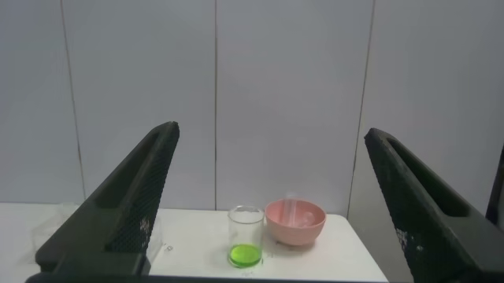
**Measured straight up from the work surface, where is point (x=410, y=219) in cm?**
33.9

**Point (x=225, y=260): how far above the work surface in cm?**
0.0

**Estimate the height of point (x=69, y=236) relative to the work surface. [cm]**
34.5

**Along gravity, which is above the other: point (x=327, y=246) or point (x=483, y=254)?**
point (x=483, y=254)

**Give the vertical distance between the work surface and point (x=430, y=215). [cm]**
34.6

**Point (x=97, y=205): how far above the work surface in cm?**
34.8

